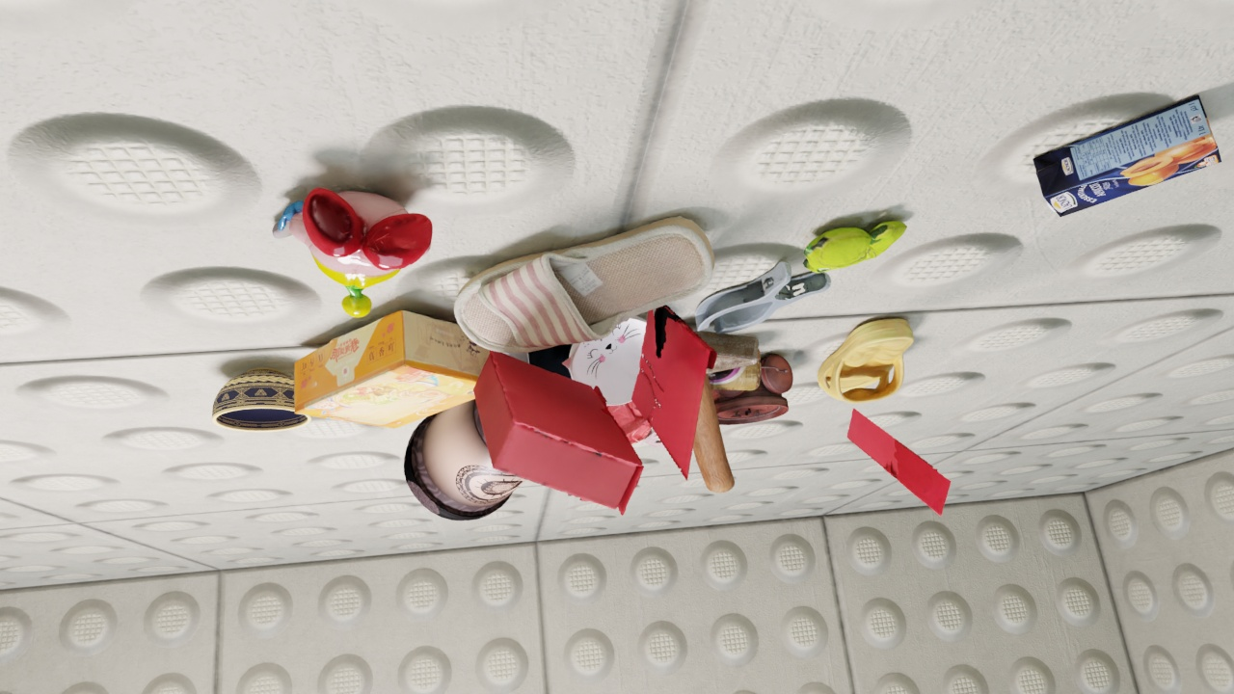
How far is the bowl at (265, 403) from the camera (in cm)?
108.1
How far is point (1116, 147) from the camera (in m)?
0.731
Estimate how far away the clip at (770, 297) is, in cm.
100.5
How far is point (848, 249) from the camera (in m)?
0.853
